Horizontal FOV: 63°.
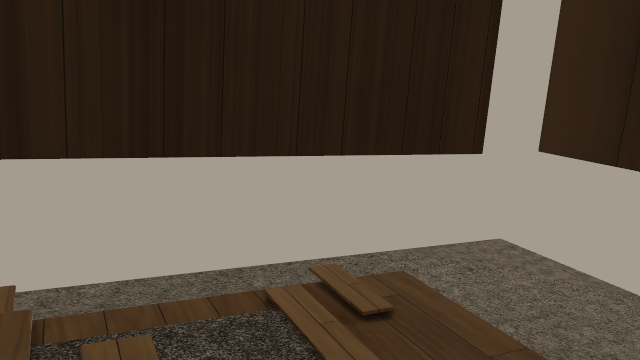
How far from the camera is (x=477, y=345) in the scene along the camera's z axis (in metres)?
1.145

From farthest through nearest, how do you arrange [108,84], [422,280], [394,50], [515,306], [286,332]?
1. [422,280]
2. [515,306]
3. [394,50]
4. [108,84]
5. [286,332]

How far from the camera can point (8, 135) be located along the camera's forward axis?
1.880 metres

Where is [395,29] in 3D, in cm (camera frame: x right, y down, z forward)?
(36.5, -72.8, 251.1)

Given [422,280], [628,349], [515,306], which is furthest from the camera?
[422,280]

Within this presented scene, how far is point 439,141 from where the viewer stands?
2.779m

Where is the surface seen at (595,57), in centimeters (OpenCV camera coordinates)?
(152.6, -67.9, 287.5)

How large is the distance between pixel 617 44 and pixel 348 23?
1.497 meters

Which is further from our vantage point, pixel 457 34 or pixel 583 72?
pixel 583 72

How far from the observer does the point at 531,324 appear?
115.86 inches

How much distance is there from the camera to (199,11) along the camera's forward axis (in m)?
2.087

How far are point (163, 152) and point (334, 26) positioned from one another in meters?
0.949

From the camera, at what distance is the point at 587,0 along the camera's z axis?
9.539ft

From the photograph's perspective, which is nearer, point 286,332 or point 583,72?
point 286,332

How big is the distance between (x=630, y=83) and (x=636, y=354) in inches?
55.36

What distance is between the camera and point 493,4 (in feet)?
9.013

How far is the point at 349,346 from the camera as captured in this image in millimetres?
1056

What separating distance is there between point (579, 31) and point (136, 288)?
9.711ft

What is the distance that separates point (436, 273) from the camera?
11.886ft

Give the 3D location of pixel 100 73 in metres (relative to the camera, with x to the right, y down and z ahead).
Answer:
(-0.834, -0.405, 1.973)

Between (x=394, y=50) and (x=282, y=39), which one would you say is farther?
(x=394, y=50)

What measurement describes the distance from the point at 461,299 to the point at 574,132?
1197mm

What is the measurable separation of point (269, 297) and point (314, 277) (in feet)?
7.092
